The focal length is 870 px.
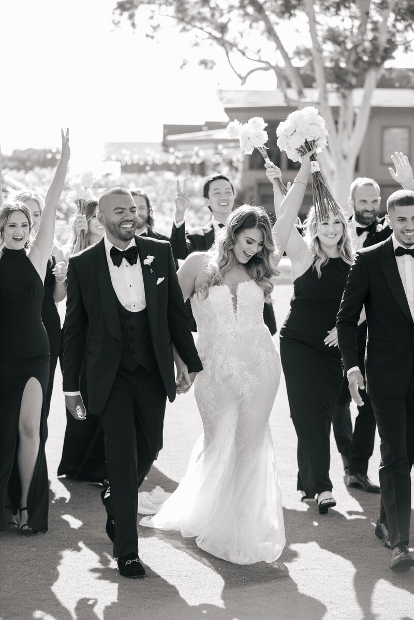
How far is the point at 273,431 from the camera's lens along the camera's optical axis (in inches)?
357

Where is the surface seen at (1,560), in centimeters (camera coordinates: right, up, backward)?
(-124, -151, -525)

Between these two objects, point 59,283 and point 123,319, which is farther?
point 59,283

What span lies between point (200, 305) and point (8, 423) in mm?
1541

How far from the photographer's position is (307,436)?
661 centimetres

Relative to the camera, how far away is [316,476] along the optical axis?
6480 mm

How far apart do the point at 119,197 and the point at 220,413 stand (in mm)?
1536

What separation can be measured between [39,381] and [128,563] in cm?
156

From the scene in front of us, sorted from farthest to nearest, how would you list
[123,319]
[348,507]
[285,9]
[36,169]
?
[36,169] → [285,9] → [348,507] → [123,319]

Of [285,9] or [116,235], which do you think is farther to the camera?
[285,9]

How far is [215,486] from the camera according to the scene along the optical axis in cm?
544

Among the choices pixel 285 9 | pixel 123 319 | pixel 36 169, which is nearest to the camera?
pixel 123 319

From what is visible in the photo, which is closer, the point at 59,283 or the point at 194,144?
the point at 59,283

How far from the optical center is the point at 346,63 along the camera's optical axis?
70.8 ft

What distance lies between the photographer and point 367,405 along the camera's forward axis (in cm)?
723

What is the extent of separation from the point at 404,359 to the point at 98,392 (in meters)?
1.86

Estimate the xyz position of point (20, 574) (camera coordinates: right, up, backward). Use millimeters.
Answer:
(-1072, -1524, -5000)

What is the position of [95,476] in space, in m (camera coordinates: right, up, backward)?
(-0.94, -1.40, -7.30)

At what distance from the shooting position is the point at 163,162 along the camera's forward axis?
5388 cm

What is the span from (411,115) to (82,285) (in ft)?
147

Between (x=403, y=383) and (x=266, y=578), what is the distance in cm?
142

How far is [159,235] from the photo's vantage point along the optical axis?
8391 millimetres

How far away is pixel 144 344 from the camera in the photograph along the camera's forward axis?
519 cm
